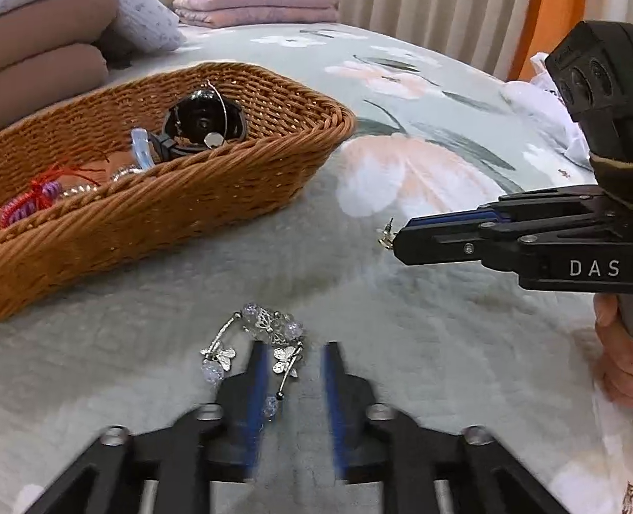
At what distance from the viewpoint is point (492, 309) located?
170 mm

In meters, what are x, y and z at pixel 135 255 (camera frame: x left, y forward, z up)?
(0.099, 0.155, 0.002)

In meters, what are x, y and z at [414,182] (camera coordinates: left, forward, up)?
(-0.080, 0.249, 0.061)

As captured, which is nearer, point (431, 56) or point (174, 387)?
point (174, 387)

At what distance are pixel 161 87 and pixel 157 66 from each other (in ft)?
1.24

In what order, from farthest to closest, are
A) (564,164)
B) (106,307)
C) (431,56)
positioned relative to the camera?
(431,56) → (564,164) → (106,307)

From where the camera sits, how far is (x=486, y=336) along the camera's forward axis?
15.6cm

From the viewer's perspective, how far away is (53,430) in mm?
91

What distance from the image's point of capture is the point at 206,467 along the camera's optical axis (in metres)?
0.06

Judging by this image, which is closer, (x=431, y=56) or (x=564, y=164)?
(x=564, y=164)

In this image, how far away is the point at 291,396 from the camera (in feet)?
0.41

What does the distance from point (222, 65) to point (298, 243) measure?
0.645 feet

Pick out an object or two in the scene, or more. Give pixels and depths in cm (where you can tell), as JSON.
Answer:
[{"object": "folded pink blanket", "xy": [253, 2], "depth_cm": 91.5}, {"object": "black bangle", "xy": [201, 126]}, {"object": "bedspread", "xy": [435, 354], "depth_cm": 14.6}, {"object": "silver bracelet", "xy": [253, 344]}, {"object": "wicker basket", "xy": [150, 225], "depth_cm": 14.0}]

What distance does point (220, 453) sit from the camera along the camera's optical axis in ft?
0.21

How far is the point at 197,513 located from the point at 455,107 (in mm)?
539

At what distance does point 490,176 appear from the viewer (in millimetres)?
282

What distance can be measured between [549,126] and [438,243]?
21.26 inches

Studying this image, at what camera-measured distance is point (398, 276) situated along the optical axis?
17.8cm
